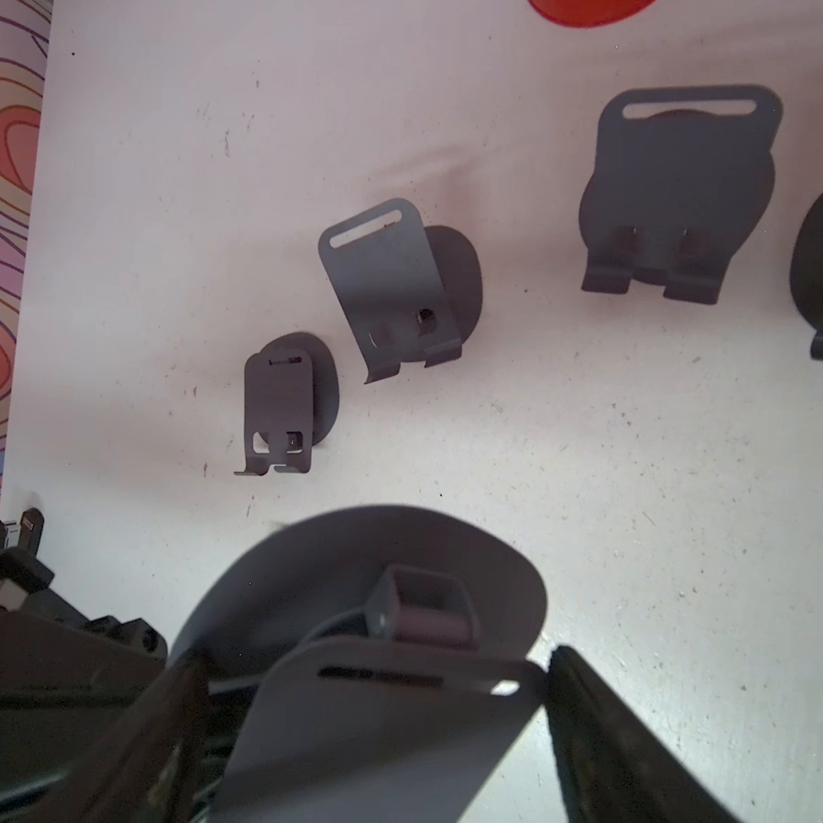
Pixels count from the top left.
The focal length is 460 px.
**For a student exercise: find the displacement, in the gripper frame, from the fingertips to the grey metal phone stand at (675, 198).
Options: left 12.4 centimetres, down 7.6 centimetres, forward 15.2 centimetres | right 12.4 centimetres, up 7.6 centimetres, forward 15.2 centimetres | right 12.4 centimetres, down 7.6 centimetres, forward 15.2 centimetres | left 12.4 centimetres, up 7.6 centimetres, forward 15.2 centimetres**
right 12.4 centimetres, up 7.6 centimetres, forward 15.2 centimetres

